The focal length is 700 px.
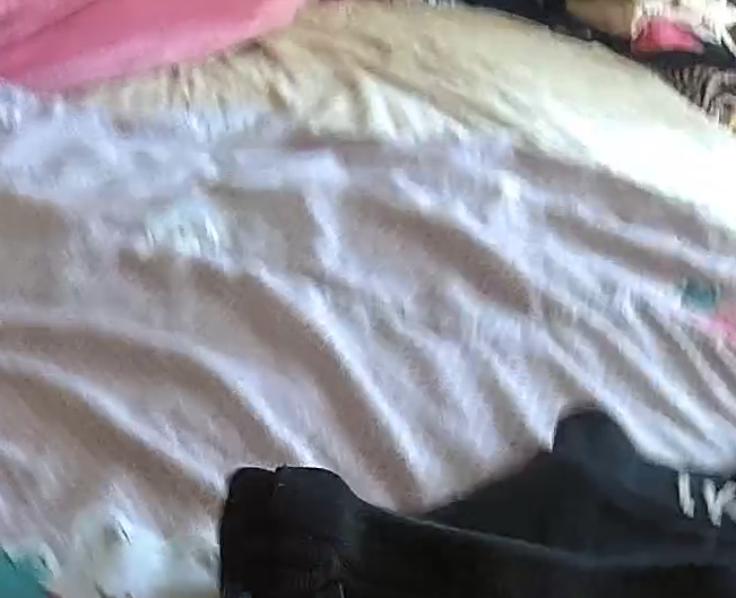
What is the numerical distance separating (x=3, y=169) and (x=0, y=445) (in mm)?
238

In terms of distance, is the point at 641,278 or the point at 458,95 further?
the point at 458,95

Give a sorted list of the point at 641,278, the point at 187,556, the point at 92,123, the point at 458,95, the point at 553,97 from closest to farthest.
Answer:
the point at 187,556 → the point at 641,278 → the point at 92,123 → the point at 458,95 → the point at 553,97

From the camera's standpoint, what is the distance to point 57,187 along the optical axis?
35.1 cm

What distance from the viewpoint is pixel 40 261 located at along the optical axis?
288 millimetres

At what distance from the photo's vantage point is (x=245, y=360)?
0.834 ft

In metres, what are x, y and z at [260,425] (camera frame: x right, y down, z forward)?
(-0.035, 0.041, 0.223)

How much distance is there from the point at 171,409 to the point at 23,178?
0.220 metres

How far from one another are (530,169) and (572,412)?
29.5 centimetres

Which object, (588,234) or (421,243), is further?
(588,234)

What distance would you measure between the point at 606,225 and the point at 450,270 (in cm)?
15.1

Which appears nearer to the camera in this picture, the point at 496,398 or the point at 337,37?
the point at 496,398

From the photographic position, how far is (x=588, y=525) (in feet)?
0.679

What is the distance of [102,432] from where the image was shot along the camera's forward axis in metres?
0.210

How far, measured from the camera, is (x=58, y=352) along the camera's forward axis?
0.795 ft

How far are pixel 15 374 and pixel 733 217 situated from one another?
22.21 inches

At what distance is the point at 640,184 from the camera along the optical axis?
513mm

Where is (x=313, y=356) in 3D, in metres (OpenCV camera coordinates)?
(-0.020, 0.022, 0.261)

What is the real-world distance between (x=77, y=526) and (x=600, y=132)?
2.447 ft

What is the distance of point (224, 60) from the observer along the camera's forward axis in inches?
30.11

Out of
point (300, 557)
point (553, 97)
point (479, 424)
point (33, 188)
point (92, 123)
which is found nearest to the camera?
point (300, 557)

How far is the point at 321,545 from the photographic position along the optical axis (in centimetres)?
12.2

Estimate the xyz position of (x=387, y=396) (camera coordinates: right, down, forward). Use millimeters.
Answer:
(7, 36, 256)
